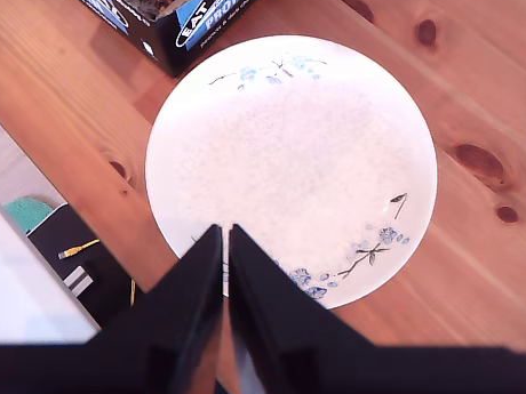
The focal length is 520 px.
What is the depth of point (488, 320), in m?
0.340
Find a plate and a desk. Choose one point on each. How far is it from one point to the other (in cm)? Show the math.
Plate: at (288, 142), depth: about 38.4 cm
Desk: at (484, 3), depth: about 42.4 cm
Offset in the image plane: about 19.9 cm
Depth offset = 42.4 - 38.4 = 4.0 cm
Total distance = sqrt(offset in the image plane^2 + depth offset^2) = sqrt(19.9^2 + 4.0^2) = 20.3 cm
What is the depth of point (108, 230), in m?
0.382
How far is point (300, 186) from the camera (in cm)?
37.2
